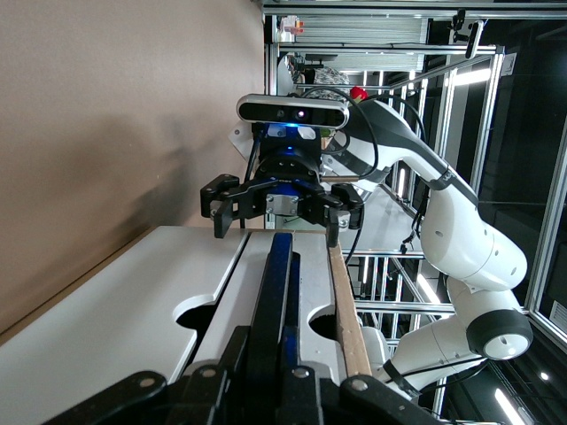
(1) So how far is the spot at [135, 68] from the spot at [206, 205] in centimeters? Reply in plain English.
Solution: That's roughly 16.2 centimeters.
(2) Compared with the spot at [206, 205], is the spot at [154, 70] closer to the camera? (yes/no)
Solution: no
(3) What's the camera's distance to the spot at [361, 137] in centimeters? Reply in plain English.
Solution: Looks like 49.2 centimeters.
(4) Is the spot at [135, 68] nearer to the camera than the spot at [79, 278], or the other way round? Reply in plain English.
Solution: The spot at [79, 278] is the nearer one.
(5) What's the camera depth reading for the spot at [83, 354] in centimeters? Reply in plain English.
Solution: I'd estimate 18.8 centimeters.
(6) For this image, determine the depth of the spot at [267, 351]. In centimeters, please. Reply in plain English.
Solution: About 14.3 centimeters.
